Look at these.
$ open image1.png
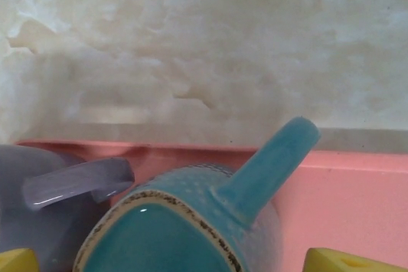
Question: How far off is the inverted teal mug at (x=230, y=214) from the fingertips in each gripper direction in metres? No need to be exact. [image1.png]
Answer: 0.02 m right, then 0.01 m up, then 0.01 m forward.

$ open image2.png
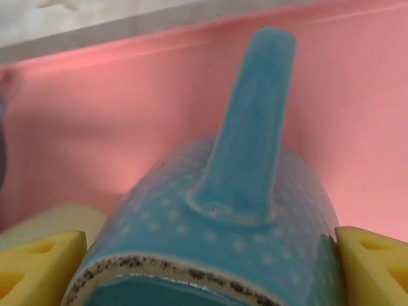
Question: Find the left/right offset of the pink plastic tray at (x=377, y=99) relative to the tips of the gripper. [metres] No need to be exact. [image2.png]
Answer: 0.09 m right.

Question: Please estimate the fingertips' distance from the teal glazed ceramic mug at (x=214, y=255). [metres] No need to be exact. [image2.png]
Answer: Approximately 0.03 m.

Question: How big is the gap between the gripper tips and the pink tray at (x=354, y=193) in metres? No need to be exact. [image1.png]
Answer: Approximately 0.13 m.

